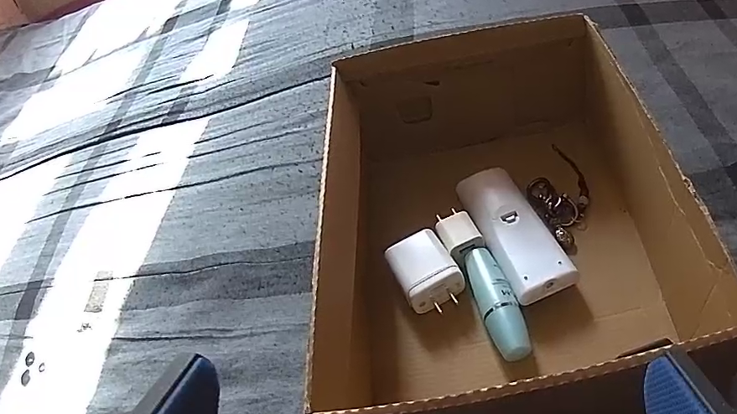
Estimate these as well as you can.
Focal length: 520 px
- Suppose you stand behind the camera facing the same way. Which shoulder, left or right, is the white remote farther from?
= left
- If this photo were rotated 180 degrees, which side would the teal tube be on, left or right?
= left
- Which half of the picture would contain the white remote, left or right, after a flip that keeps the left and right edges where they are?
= right
